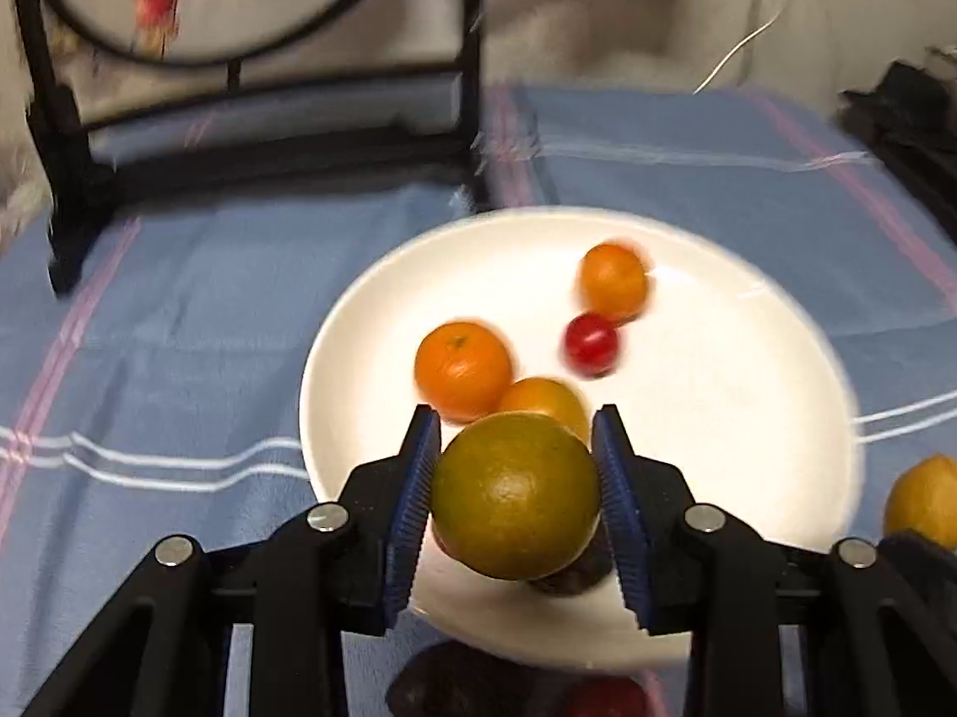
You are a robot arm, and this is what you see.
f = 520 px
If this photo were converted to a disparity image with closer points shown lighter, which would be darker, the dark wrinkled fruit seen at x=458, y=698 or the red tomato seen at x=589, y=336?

the red tomato

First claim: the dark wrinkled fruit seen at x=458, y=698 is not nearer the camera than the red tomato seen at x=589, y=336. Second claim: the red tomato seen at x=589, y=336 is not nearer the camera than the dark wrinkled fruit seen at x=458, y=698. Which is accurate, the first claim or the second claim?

the second claim

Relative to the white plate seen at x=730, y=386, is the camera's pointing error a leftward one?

yes

